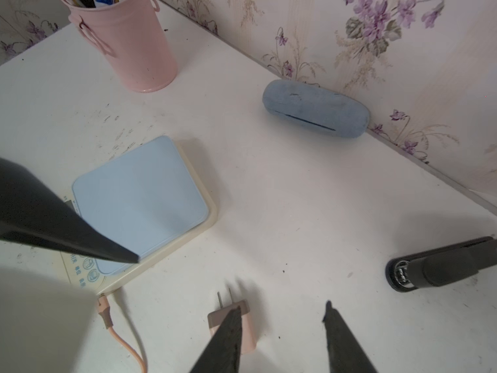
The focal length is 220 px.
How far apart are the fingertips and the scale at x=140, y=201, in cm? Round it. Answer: Looks like 23 cm.
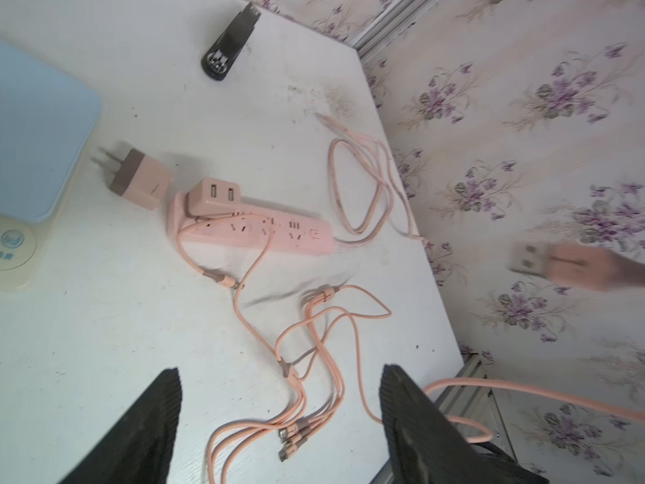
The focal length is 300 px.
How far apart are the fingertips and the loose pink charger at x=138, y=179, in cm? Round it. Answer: Looks like 25 cm.
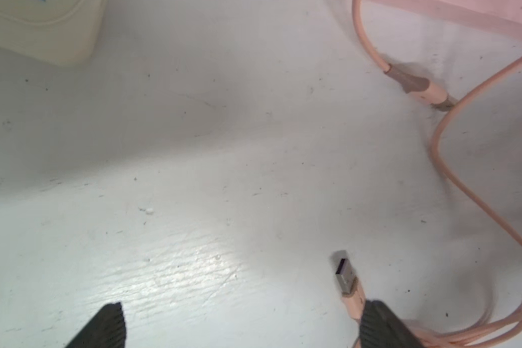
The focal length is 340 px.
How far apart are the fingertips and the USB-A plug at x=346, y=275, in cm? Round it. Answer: Looks like 11 cm.
